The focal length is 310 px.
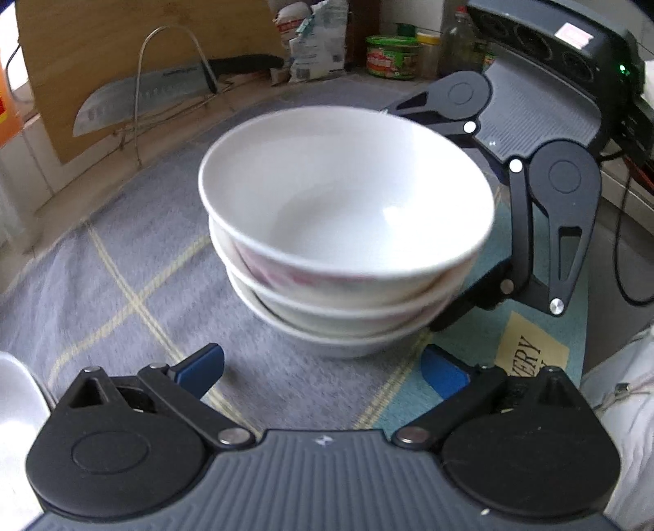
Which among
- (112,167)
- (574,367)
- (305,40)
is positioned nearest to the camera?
(574,367)

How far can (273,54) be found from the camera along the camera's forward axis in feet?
1.176

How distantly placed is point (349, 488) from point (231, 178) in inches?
4.50

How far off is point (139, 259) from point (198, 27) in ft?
1.002

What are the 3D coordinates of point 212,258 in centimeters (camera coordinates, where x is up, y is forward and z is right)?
(1.0, 19.3, -7.5)

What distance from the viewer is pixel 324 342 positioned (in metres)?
0.103

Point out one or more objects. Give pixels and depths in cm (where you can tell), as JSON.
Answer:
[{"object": "wooden board", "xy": [102, 49]}, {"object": "grey checked cloth", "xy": [135, 253], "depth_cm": 19.8}, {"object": "cleaver", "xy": [160, 91], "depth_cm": 25.8}]

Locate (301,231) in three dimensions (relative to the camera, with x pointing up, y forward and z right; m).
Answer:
(0.021, 0.150, -0.011)

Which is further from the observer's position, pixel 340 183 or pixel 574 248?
pixel 340 183

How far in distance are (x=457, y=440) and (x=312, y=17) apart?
21.58 inches

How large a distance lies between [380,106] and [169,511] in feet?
1.425

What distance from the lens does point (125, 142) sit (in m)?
0.323

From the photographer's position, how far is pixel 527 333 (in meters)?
0.156

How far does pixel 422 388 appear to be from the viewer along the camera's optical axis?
14.1 centimetres

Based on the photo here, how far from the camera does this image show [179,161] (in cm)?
27.6

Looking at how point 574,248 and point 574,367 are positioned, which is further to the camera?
point 574,367

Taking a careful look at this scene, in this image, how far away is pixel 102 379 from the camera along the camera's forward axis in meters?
0.073

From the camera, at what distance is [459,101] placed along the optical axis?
0.497ft
